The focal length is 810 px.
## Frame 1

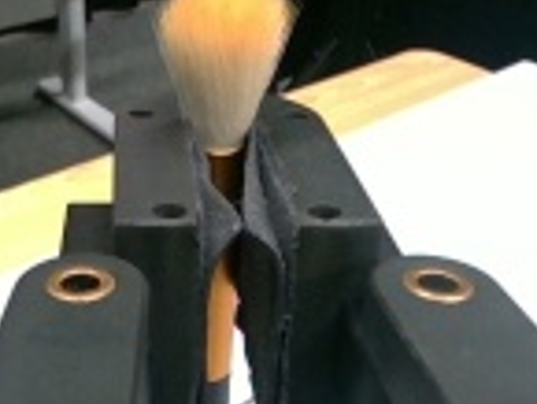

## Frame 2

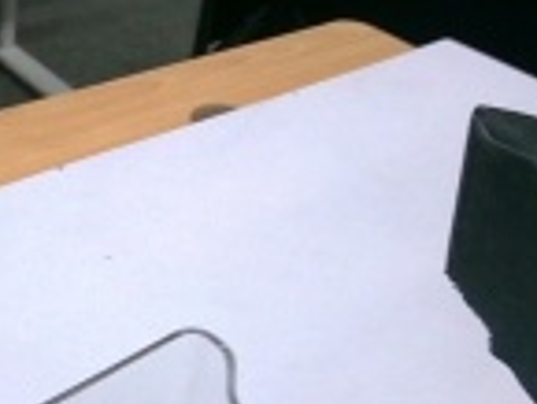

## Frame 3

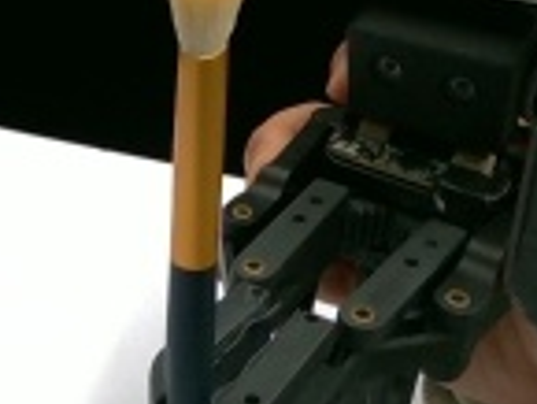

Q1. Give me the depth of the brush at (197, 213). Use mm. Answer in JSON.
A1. {"answer_mm": 120}

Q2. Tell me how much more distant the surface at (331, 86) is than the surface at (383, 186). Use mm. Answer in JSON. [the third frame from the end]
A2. {"answer_mm": 163}

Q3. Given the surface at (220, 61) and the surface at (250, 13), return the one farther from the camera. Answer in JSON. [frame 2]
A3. {"answer": "surface at (250, 13)"}

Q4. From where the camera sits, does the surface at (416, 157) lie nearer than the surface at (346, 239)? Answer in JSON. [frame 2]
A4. {"answer": false}

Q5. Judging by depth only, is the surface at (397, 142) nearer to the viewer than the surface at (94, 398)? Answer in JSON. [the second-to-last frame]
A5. {"answer": false}

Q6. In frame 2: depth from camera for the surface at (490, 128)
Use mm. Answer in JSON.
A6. {"answer_mm": 108}

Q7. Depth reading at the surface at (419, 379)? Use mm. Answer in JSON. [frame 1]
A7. {"answer_mm": 68}

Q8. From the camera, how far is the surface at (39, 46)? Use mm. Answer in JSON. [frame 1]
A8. {"answer_mm": 2389}

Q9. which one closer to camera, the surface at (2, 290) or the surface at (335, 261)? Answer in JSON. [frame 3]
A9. {"answer": "surface at (335, 261)"}

